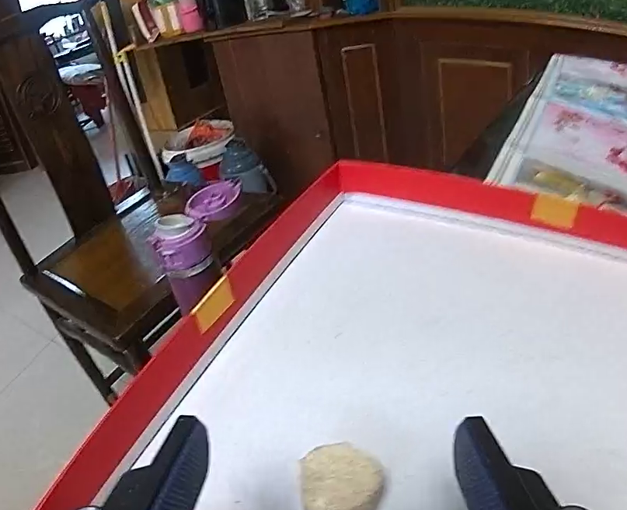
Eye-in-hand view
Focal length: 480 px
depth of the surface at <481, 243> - 25.2 centimeters
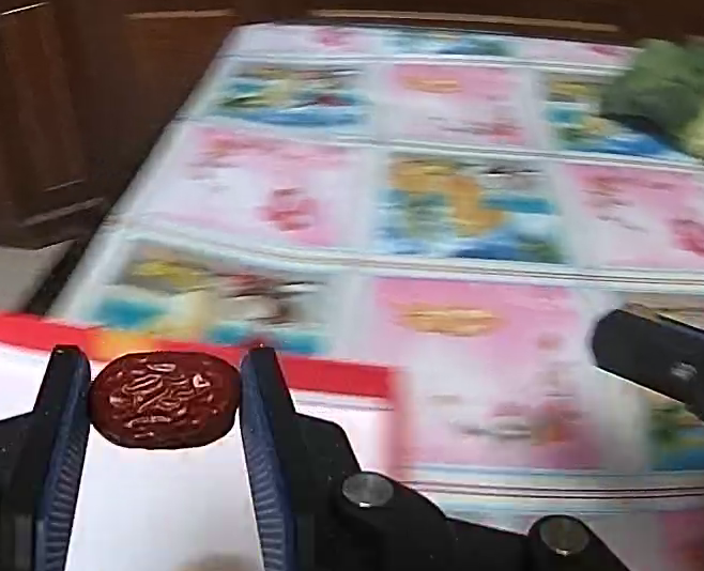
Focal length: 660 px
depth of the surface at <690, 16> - 121.0 centimeters
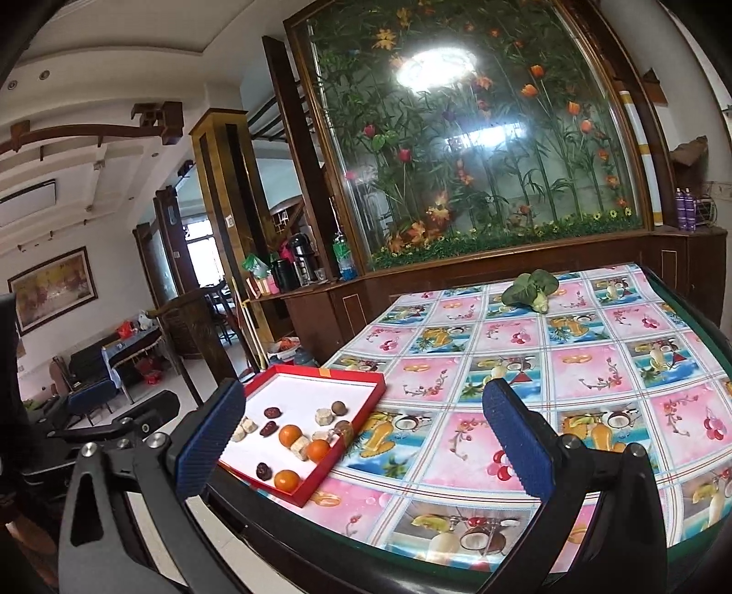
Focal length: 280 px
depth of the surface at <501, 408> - 8.9 centimeters
